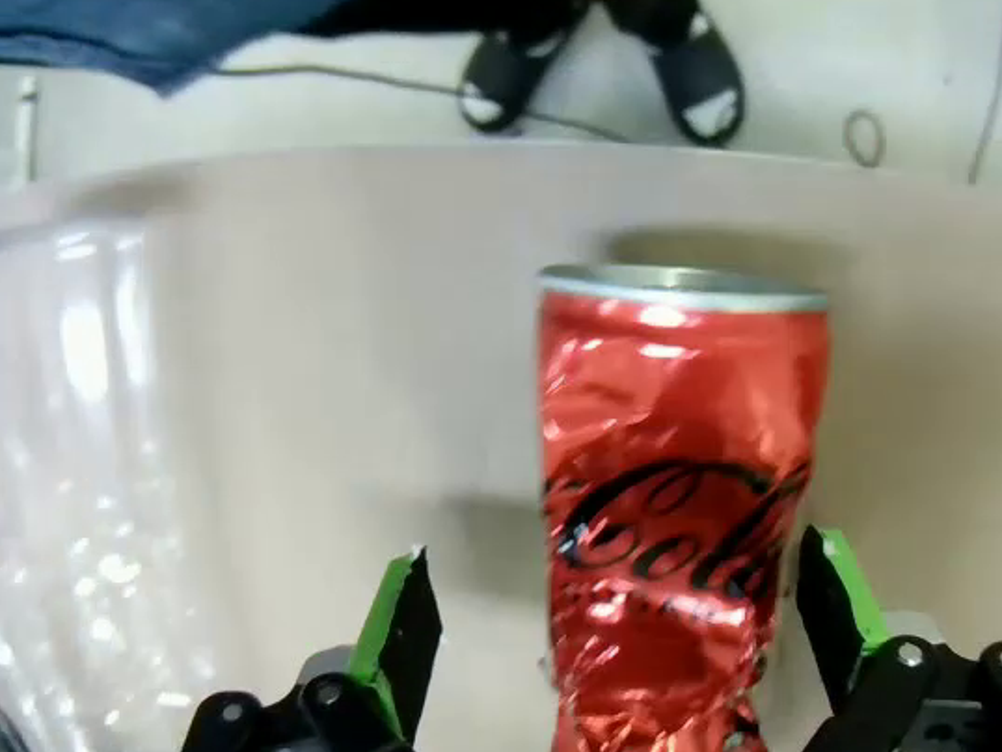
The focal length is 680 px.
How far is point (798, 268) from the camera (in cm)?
13.4
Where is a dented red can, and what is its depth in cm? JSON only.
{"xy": [678, 447], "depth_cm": 10.4}
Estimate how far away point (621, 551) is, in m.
0.110
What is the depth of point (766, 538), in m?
0.110
